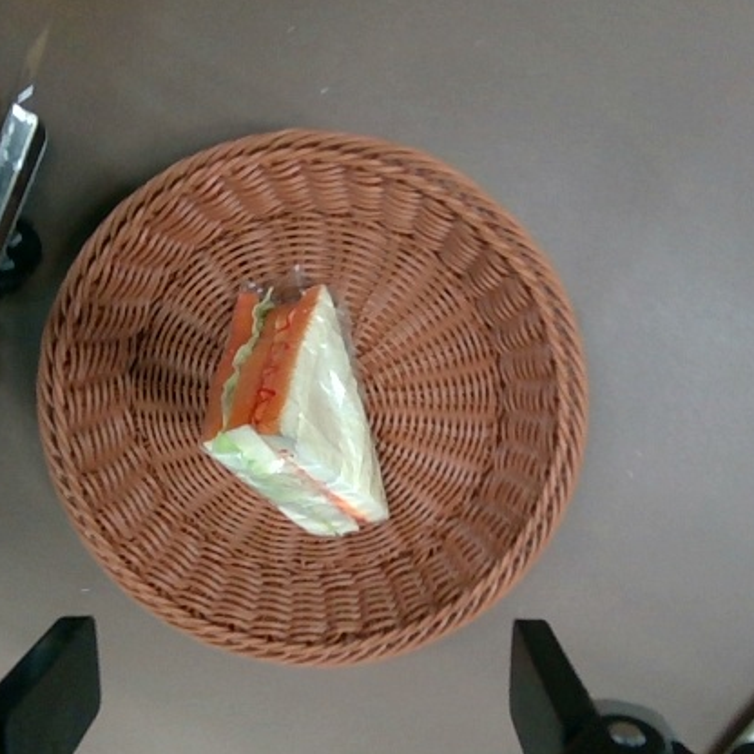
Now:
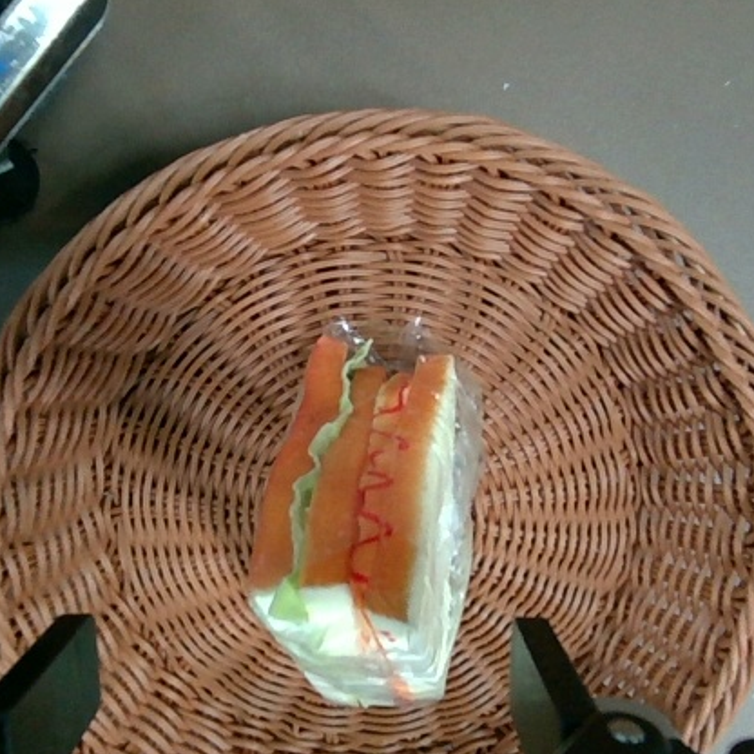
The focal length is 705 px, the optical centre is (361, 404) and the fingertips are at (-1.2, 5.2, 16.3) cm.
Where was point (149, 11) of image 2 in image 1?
[78, 111]
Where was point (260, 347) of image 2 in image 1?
[206, 311]
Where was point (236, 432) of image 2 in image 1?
[206, 371]
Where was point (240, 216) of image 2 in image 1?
[166, 231]
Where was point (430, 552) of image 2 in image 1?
[302, 400]
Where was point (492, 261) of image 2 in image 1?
[343, 214]
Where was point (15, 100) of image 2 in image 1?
[10, 204]
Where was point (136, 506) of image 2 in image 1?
[158, 436]
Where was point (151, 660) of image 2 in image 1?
[196, 537]
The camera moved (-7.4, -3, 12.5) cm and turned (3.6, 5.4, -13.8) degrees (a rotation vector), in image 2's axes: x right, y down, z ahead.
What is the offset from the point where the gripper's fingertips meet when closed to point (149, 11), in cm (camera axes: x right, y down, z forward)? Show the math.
Match in image 1: (78, 111)
Lens distortion: small
With the camera's turn undone = (78, 111) rotated by (-3.6, -5.4, 13.8) degrees = (82, 84)
Parallax in y = 84 - 11 = 73 px
Pixels from centre = 84 - 404 = -320 px
Depth = (focal length * move down - pixels from centre * move ahead) / parallax = (705 * (-3) - (-320) * 12.5) / 73 = (-2115 - (-4000)) / 73 = 1885 / 73 = 25.8 cm
Right of the camera = (x - centre x) * depth / focal length = (149 - 361) * 25.8 / 705 = -7.8 cm
Down from the camera = (y - centre y) * depth / focal length = (11 - 404) * 25.8 / 705 = -14.4 cm
Offset = (right, down, depth) - fingertips = (-7.8, -14.4, 25.8) - (-1.2, 5.2, 16.3) = (-6.6, -19.6, 9.5) cm
Between the fingers? no
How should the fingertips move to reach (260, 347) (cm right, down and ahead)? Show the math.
Match in image 1: (206, 311)
Lens distortion: small
With the camera's turn undone = (206, 311) rotated by (-3.6, -5.4, 13.8) degrees = (159, 311)
Parallax in x = 159 - 260 = -101 px
Pixels from centre = 159 - 361 = -202 px
Depth = (focal length * move right - pixels from centre * move ahead) / parallax = (705 * (-7.4) - (-202) * 12.5) / (-101) = (-5217 - (-2525)) / (-101) = -2692 / (-101) = 26.7 cm
Right of the camera = (x - centre x) * depth / focal length = (260 - 361) * 26.7 / 705 = -3.8 cm
Down from the camera = (y - centre y) * depth / focal length = (347 - 404) * 26.7 / 705 = -2.2 cm
Offset = (right, down, depth) - fingertips = (-3.8, -2.2, 26.7) - (-1.2, 5.2, 16.3) = (-2.6, -7.4, 10.4) cm
Between the fingers? no
